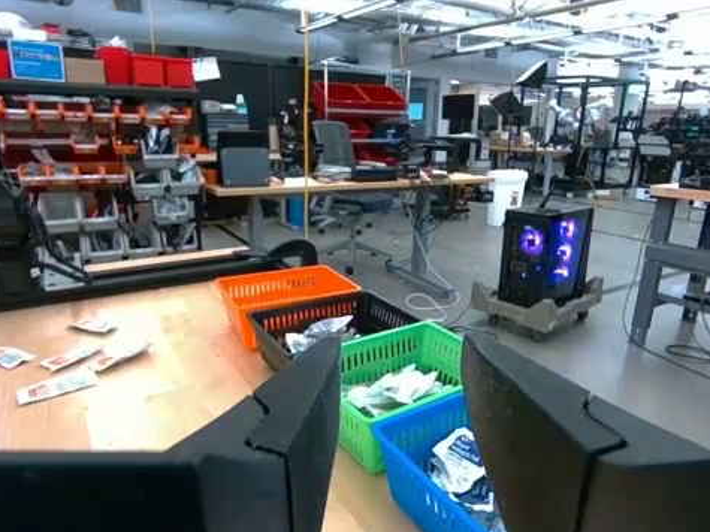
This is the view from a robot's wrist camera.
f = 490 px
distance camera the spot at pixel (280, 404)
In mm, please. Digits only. 70
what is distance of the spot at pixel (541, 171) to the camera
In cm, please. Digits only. 492.0
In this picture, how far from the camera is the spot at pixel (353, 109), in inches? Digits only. 162.4
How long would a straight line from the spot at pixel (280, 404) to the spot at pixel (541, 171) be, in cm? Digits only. 530.3
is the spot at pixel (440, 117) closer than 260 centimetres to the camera nope
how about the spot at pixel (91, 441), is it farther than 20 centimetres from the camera yep
